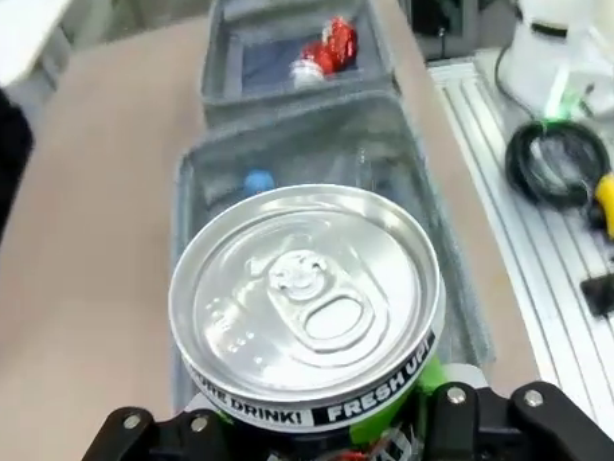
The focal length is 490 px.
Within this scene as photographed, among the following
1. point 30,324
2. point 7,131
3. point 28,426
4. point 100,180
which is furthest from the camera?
point 7,131

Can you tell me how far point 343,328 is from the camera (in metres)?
0.10

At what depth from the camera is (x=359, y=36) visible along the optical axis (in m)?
0.65

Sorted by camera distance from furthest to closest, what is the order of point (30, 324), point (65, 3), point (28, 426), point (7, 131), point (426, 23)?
1. point (426, 23)
2. point (65, 3)
3. point (7, 131)
4. point (30, 324)
5. point (28, 426)

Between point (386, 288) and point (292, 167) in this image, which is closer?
point (386, 288)

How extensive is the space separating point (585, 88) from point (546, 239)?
10.56 inches

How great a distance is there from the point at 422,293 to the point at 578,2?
653mm

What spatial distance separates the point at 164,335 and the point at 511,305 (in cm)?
32.3

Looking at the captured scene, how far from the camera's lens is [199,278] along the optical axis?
11.0 centimetres

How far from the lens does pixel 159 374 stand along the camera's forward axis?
424mm

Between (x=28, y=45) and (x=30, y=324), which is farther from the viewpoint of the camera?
(x=28, y=45)

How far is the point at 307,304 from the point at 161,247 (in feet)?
1.44

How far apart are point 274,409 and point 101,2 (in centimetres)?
327.0

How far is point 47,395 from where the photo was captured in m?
0.42

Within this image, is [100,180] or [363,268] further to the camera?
[100,180]

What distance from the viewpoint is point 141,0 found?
9.393 ft

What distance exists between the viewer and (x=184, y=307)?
0.347 feet

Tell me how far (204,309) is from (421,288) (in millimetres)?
47

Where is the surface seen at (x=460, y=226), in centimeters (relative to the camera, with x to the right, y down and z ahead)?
(15.1, -0.4, 46.5)

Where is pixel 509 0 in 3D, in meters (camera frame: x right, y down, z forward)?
(1.028, -1.169, 2.143)

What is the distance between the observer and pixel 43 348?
457mm

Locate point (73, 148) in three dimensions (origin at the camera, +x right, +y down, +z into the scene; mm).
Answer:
(-337, -116, 641)

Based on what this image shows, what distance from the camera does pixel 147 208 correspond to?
0.55 meters
